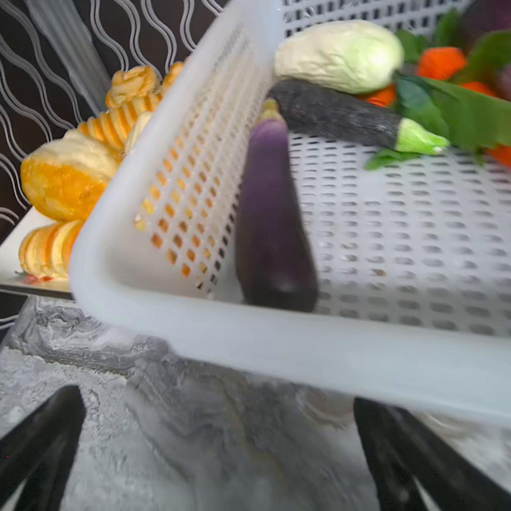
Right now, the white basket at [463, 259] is 17 cm from the gripper tips.
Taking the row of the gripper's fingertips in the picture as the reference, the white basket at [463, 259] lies above it.
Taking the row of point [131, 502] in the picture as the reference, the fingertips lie above it.
